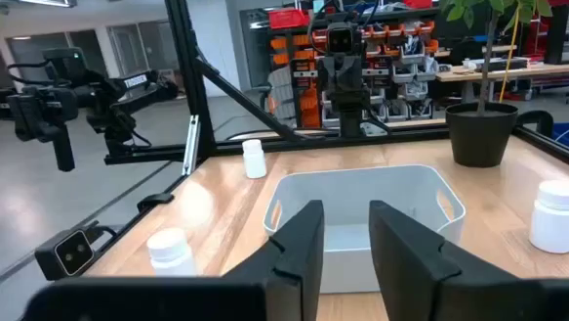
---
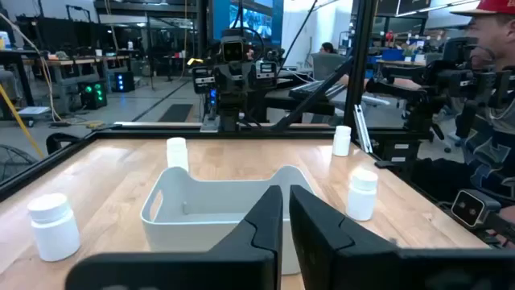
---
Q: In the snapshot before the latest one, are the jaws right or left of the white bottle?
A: Left
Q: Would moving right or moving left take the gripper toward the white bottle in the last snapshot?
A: Left
